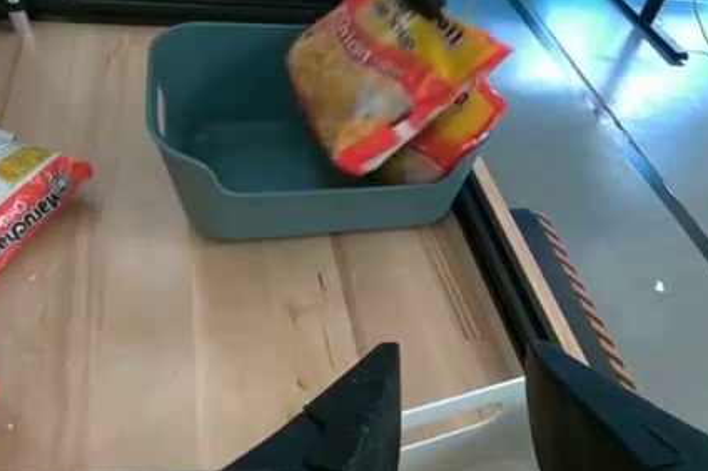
In the approach direction, what's the distance between the fingertips and the grey-teal bin at pixel <221, 147>?
A. 0.311 m B. 0.566 m C. 1.030 m D. 0.171 m
A
Should the hand be moved left or right to match up with the grey-teal bin at pixel <221, 147>?
A. right B. left
B
